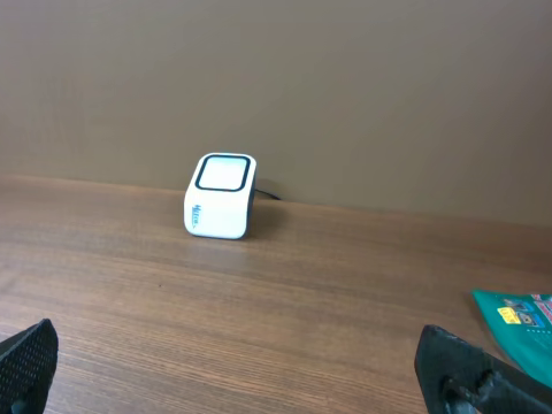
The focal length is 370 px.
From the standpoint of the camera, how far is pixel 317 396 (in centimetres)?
30.3

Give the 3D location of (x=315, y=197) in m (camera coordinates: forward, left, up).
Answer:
(0.637, -0.065, 0.017)

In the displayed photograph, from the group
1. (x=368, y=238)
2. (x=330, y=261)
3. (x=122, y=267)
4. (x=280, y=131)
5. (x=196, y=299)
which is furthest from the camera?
(x=280, y=131)

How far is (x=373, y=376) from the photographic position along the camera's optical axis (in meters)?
0.326

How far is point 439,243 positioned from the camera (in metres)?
0.540

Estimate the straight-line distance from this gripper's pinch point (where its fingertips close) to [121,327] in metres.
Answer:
0.308

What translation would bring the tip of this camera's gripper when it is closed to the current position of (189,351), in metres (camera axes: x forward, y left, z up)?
(0.240, 0.069, -0.097)

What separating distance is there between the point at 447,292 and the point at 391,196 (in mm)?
211

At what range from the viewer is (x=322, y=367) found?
33.0 centimetres

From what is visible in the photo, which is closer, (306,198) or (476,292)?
(476,292)

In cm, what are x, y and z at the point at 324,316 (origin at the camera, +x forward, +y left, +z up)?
(38.8, -4.9, -11.2)

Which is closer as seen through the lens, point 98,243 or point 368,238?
point 98,243

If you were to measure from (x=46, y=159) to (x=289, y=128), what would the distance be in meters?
0.485

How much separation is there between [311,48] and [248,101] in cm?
12.0

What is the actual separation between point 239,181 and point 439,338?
457mm

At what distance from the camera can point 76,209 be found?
0.585 metres

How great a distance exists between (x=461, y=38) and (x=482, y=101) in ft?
0.295

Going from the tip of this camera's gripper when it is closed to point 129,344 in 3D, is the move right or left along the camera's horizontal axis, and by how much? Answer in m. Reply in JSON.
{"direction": "left", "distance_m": 0.127}

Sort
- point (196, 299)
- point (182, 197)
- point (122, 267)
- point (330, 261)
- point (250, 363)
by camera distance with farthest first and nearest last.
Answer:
point (182, 197) → point (330, 261) → point (122, 267) → point (196, 299) → point (250, 363)

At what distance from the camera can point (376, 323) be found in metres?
0.385

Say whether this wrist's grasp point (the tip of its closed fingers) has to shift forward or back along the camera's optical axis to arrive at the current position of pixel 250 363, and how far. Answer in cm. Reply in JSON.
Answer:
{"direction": "forward", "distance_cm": 23.3}

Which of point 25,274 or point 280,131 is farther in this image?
point 280,131

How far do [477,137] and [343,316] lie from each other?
34.5 cm

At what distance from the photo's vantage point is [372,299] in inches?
16.48

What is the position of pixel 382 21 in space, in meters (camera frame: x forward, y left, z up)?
(0.513, -0.141, 0.249)

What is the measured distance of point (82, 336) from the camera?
1.115ft

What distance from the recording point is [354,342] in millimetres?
360
